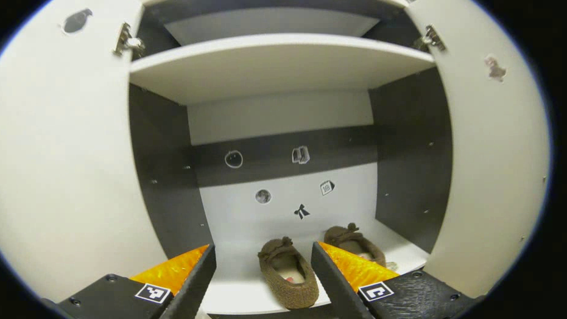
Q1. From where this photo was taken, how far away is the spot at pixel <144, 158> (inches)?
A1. Approx. 8 inches.

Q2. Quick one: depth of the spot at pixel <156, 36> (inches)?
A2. Approx. 8 inches.

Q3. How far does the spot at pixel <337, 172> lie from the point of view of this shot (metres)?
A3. Approx. 0.49 metres.

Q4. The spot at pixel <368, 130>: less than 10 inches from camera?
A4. No.

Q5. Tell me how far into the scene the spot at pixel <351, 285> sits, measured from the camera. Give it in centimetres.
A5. Approx. 9 centimetres.

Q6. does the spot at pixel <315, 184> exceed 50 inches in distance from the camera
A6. No.

